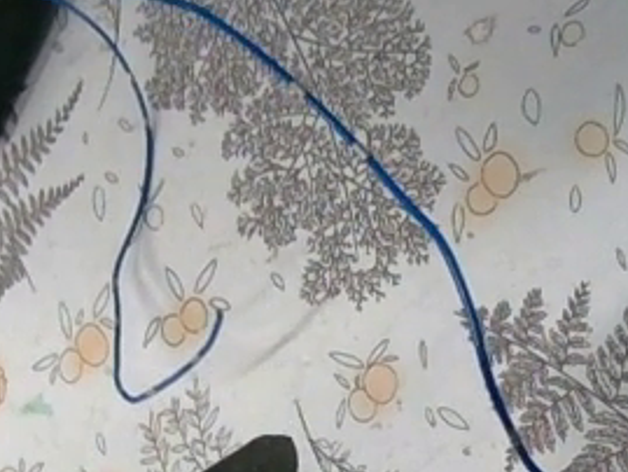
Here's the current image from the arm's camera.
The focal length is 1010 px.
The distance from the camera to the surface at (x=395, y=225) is 259 millimetres.
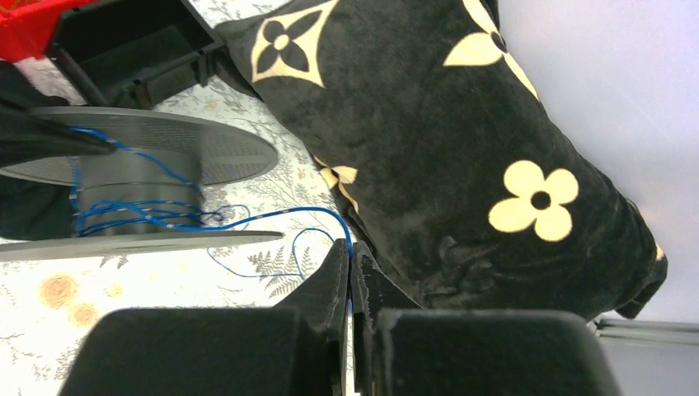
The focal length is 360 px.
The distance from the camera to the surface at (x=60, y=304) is 409 millimetres.
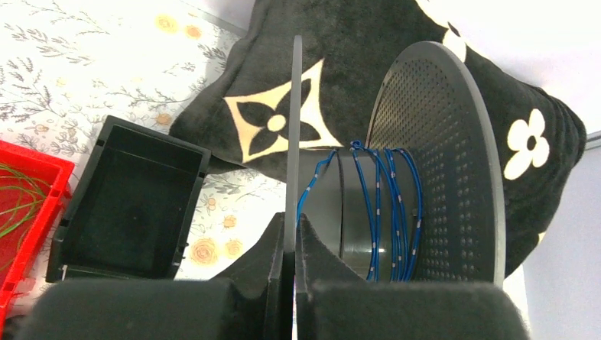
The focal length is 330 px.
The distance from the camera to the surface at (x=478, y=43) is 573 millimetres.
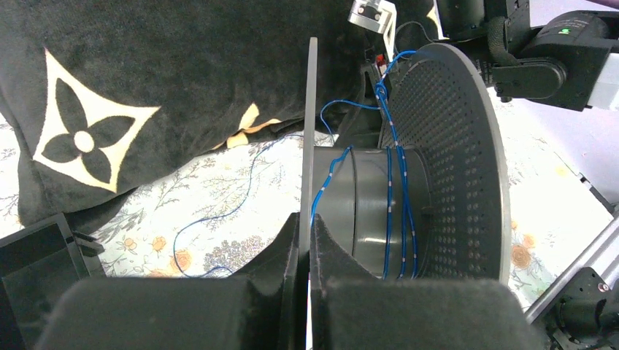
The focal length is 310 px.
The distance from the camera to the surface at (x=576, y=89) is 260 millimetres.
